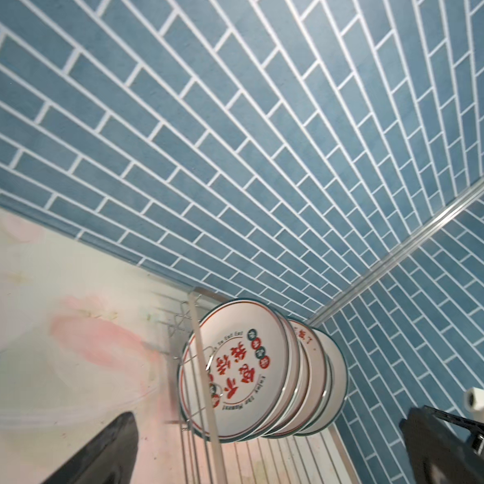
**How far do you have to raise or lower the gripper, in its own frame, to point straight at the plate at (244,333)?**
Down by 0.217 m

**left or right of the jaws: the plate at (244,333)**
Left

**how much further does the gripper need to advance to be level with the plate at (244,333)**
~0.303 m

